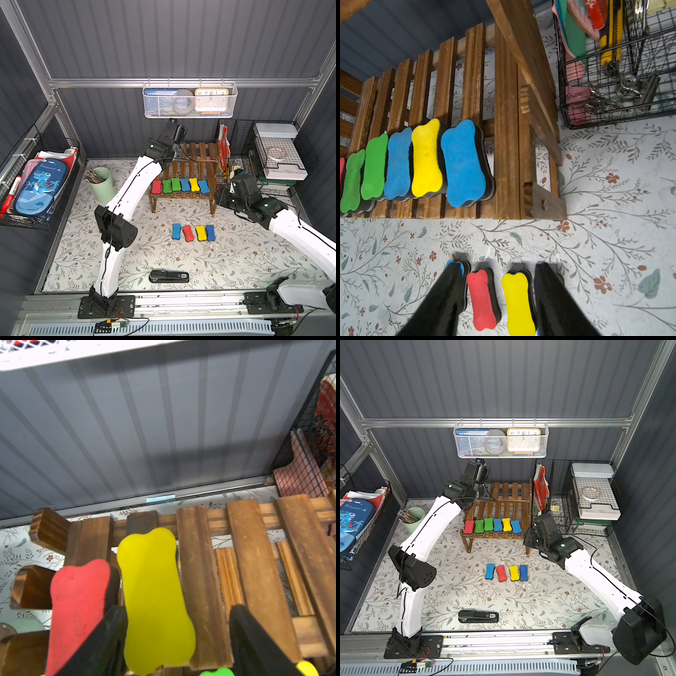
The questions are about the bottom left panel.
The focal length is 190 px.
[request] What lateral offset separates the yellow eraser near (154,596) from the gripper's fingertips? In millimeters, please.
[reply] Around 12 mm left.
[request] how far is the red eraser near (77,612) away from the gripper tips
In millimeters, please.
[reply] Estimated at 59 mm.
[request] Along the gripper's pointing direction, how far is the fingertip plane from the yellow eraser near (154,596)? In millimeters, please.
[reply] The yellow eraser near (154,596): 13 mm.
